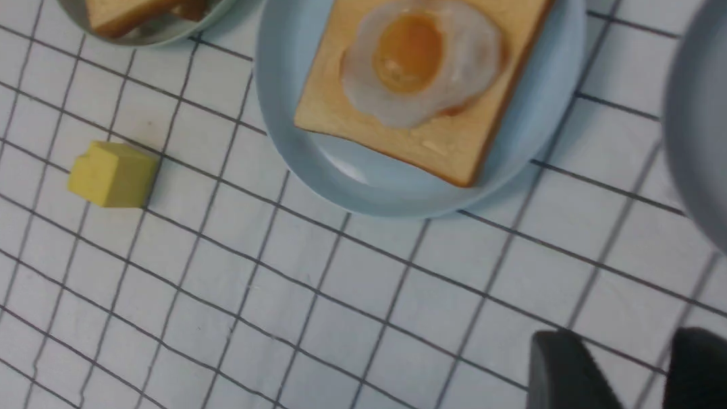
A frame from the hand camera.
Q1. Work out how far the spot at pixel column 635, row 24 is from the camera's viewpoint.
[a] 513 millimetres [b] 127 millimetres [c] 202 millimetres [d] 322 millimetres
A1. d

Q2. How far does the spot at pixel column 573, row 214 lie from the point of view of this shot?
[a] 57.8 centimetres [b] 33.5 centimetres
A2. b

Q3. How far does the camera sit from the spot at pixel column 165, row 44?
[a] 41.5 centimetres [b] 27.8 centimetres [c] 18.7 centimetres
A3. a

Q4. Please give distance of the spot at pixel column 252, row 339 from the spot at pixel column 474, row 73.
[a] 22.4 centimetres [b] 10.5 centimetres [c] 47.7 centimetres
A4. a

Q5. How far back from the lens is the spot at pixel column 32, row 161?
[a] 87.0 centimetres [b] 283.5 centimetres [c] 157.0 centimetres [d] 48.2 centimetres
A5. d

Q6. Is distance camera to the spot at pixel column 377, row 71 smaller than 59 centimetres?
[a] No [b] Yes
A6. b

